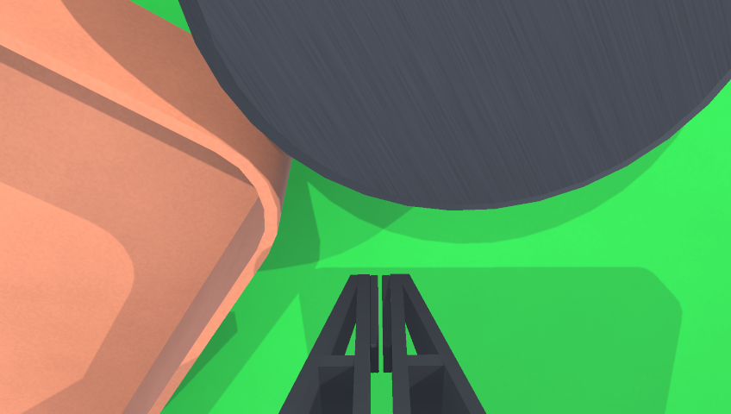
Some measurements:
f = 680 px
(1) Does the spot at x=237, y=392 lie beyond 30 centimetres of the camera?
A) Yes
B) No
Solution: B
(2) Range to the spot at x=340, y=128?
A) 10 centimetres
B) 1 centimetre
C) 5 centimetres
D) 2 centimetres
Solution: A
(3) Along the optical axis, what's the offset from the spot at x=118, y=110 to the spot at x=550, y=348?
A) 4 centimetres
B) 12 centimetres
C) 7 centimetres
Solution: A
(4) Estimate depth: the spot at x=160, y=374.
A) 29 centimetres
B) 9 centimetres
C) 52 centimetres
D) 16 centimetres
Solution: D
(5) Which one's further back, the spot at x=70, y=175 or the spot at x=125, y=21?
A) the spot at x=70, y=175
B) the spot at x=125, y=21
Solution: A
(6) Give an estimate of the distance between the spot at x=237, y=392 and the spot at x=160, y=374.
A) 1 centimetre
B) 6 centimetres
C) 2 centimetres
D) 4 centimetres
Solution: D
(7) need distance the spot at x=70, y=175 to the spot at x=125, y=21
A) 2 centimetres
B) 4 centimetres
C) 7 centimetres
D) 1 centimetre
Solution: B
